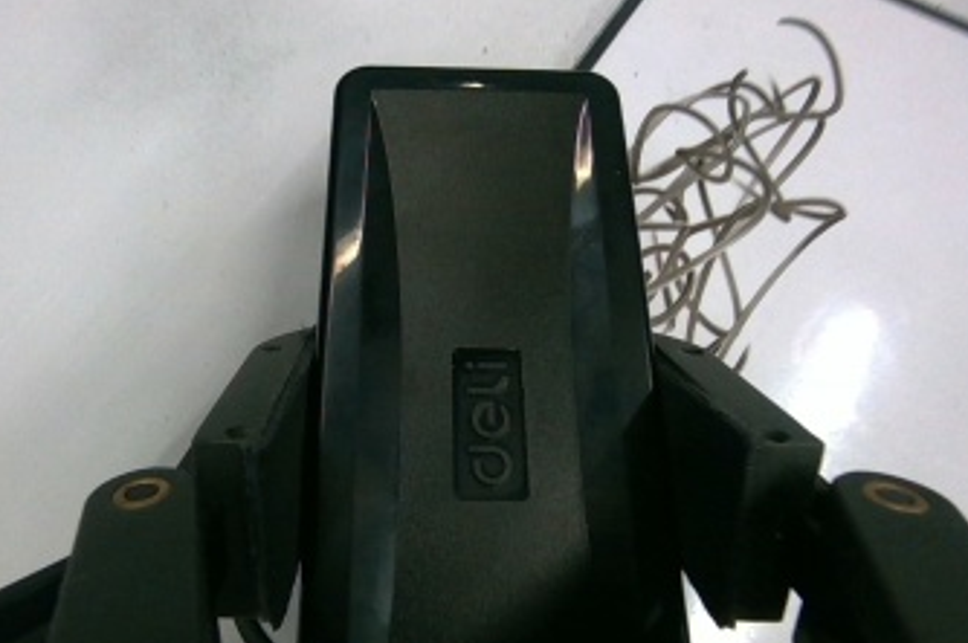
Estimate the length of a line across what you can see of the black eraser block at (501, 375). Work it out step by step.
Physical size ≈ 4.2 cm
Edges: (323, 375), (650, 375)
Size in pixels = 650 − 323 = 327 px
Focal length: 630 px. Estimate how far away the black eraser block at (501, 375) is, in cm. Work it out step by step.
Depth = focal length × physical size ÷ size in pixels = 630 × 4.2 ÷ 327 = 8.1 cm
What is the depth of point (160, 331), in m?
0.13
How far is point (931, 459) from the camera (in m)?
0.12
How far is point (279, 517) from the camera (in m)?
0.07
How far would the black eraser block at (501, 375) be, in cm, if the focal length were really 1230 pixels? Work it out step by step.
Depth = focal length × physical size ÷ size in pixels = 1230 × 4.2 ÷ 327 = 15.8 cm
